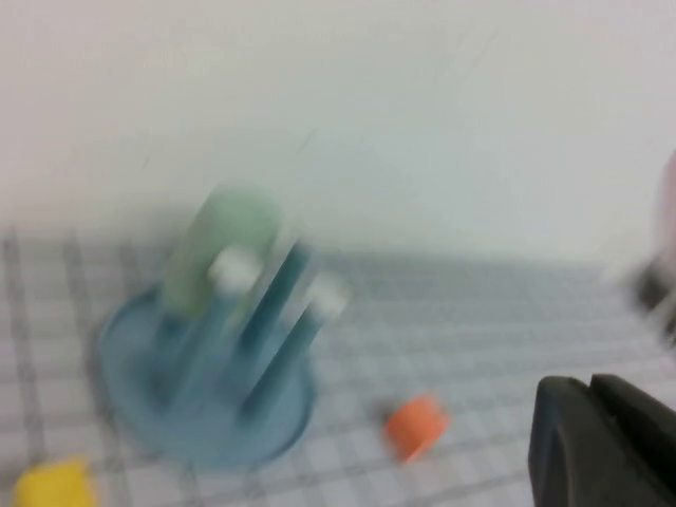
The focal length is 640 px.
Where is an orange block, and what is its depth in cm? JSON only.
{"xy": [418, 423], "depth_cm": 61.7}
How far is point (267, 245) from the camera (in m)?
0.510
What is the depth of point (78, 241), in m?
0.638
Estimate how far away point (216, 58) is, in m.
0.544
